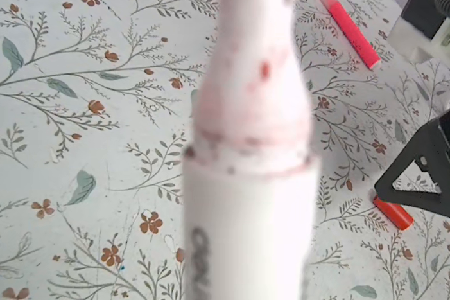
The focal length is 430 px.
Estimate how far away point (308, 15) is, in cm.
53.0
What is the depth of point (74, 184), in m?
0.29
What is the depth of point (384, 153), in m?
0.47
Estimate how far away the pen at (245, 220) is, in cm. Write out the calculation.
Real size ~ 1.5 cm
Edge pixels: (183, 220), (314, 220)
Size in the image = 314 - 183 = 131 px
Distance from the camera = focal length * real size / size in the image = 430 * 1.5 / 131 = 4.9 cm
